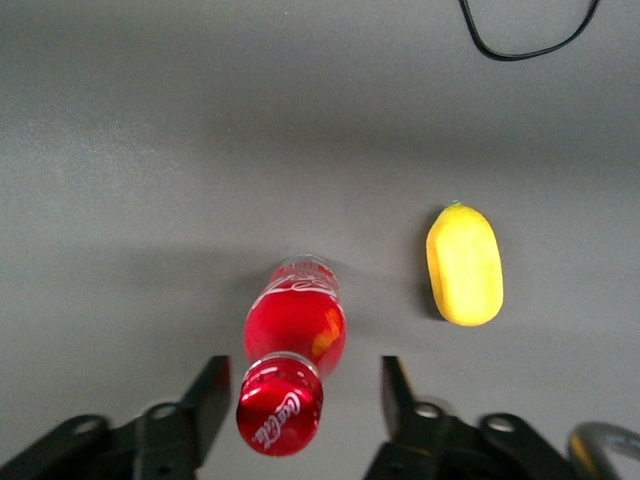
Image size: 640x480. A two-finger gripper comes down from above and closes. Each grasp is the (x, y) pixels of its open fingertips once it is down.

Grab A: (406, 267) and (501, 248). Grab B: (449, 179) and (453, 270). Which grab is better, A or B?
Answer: A

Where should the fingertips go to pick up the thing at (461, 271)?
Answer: [[409, 292], [500, 236]]

